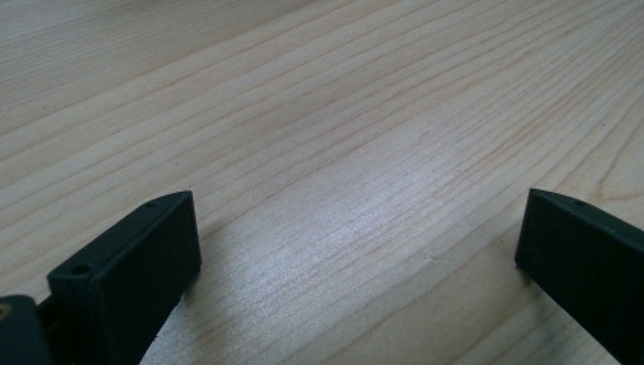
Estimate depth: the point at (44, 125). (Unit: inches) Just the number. 6
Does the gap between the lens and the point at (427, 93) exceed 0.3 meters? no
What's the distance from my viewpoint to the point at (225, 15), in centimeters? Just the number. 18
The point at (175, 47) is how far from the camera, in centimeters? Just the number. 16
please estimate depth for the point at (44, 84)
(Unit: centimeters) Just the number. 15
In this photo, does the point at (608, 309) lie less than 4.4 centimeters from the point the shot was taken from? no
